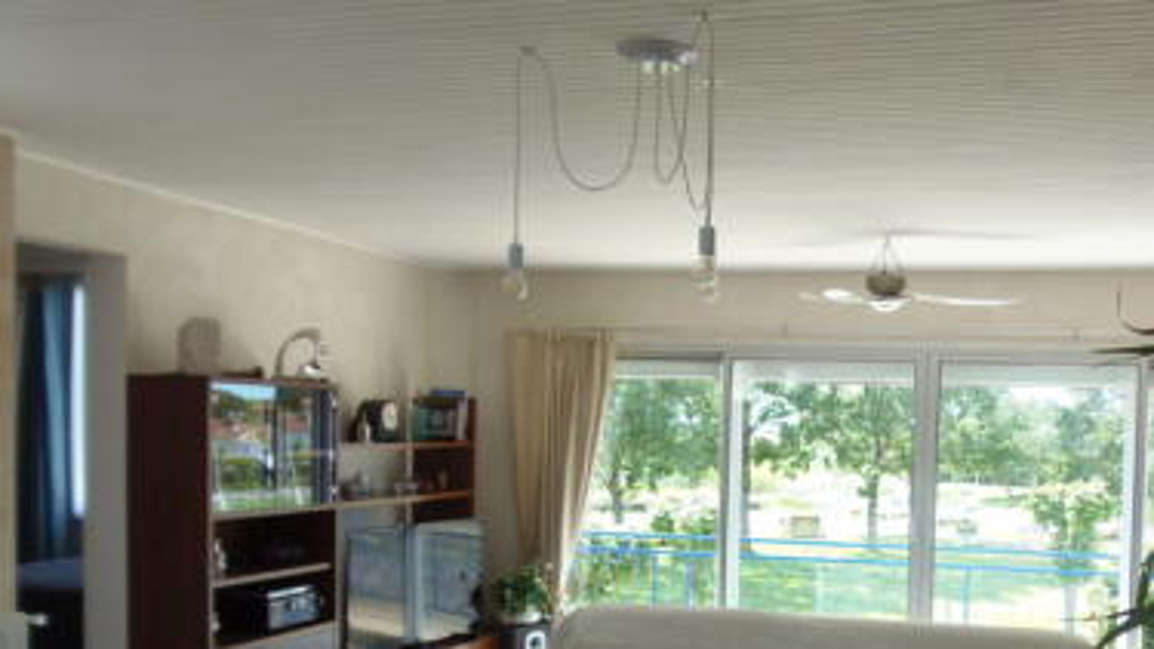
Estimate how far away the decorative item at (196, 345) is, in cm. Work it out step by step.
Endpoints: (199, 315), (199, 374)
Physical span: about 25.1 cm
Span in pixels = 374 - 315 = 59 px
Focal length: about 1240 px
Distance = focal length * physical span / span in pixels = 1240 * 25.1 / 59 = 527.5 cm
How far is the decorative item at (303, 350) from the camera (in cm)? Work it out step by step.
Endpoints: (272, 358), (327, 358)
Physical span: about 25.4 cm
Span in pixels = 327 - 272 = 55 px
Distance = focal length * physical span / span in pixels = 1240 * 25.4 / 55 = 572.7 cm
